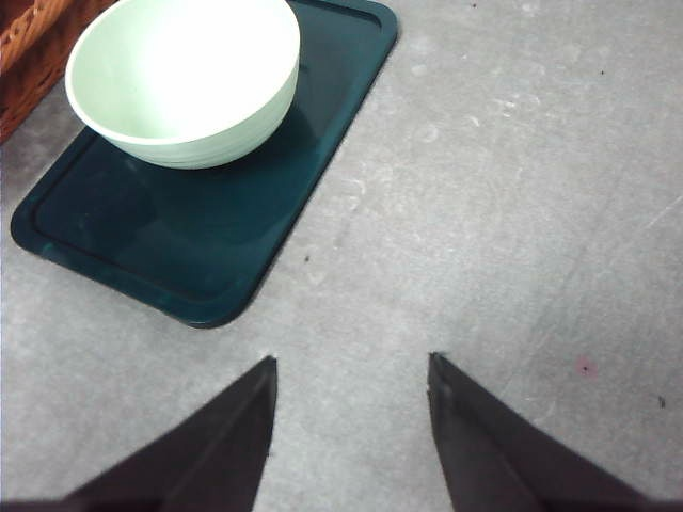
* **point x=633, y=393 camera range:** 23.8 cm
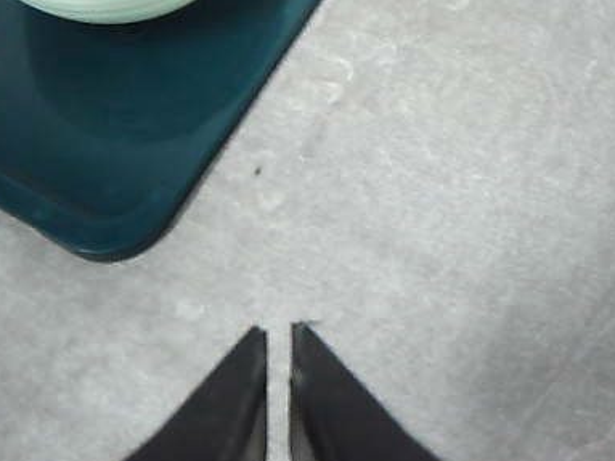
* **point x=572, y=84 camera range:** 29.2 cm
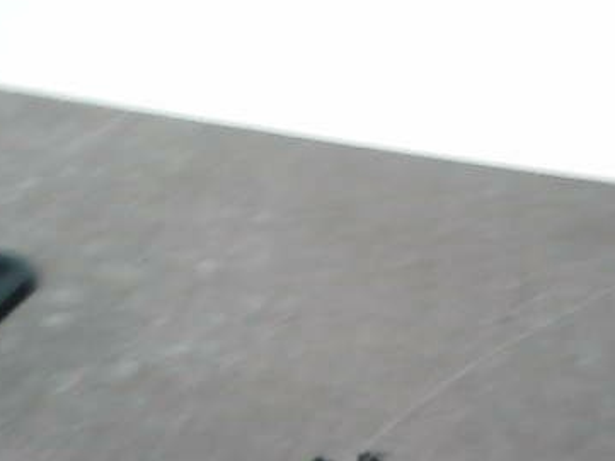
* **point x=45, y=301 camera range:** 42.6 cm
